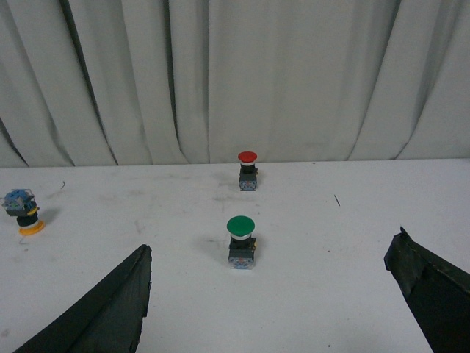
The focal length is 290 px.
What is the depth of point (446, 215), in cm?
52.0
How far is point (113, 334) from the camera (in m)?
0.075
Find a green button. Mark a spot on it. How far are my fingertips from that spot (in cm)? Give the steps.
Where the fingertips would meet: pixel (258, 245), depth ≈ 10.0 cm
Green button: pixel (240, 226), depth ≈ 39.6 cm
Forward = object depth - fingertip depth = 39.6 - 10.0 = 29.6 cm
Right of the fingertips ≈ -0.1 cm
Down from the fingertips ≈ 4.0 cm
Straight-line distance = √(forward² + right² + down²) = √(29.6² + (-0.1)² + 4.0²) = 29.9 cm
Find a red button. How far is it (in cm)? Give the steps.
Pixel: (247, 157)
Opposite edges: (238, 157), (256, 157)
Apparent size = 256 - 238 = 18 px
True size ≈ 3.6 cm
Distance = focal length × true size / apparent size = 290 × 3.6 / 18 = 58.0 cm
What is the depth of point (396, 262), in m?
0.097
